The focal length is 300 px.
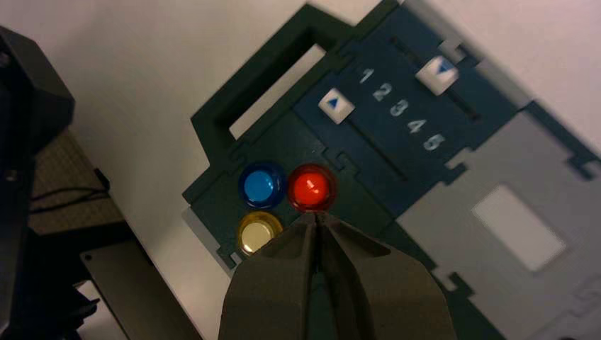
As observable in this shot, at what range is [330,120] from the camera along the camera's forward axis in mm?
202

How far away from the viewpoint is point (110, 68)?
34.2cm

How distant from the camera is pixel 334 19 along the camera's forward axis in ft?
0.675

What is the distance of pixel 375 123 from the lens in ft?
0.646

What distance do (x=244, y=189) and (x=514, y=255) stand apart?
0.173m

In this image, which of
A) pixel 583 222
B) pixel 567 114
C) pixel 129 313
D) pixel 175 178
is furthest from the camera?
pixel 129 313

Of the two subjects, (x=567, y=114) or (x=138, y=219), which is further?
(x=138, y=219)

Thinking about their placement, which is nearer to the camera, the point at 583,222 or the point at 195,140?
the point at 583,222

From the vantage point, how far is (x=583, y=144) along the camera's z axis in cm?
17.5

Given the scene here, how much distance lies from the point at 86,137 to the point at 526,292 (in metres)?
0.430

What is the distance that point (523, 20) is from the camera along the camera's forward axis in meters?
0.262

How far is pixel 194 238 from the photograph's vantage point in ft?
1.020

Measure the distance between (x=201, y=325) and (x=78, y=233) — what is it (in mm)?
279

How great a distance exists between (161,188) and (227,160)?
145mm

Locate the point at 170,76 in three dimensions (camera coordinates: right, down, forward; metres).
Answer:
(-0.139, -0.103, 0.326)

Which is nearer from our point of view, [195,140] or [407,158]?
[407,158]

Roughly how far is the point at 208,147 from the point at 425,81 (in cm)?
15.3

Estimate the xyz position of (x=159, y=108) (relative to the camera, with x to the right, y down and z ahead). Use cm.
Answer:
(-15.1, -6.9, 32.7)

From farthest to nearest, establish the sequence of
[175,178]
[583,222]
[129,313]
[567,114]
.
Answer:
[129,313]
[175,178]
[567,114]
[583,222]

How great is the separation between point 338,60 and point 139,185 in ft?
0.827

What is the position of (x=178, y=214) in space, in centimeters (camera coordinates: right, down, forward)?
(-12.6, 4.6, 31.6)

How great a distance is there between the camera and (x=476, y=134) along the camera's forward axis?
0.609ft

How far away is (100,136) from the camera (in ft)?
1.117
